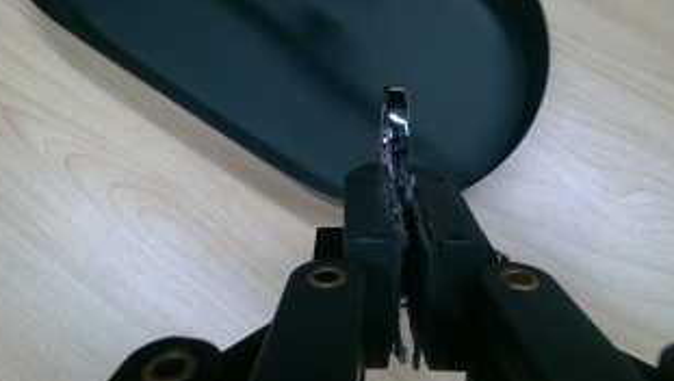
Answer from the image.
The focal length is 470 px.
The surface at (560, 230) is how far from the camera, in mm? 233 millimetres
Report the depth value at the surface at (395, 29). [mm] 250 millimetres
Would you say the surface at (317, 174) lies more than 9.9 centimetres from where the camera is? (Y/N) Y
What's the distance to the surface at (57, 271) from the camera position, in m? 0.244 metres
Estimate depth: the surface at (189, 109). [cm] 24.8 centimetres
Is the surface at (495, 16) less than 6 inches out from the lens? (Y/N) N
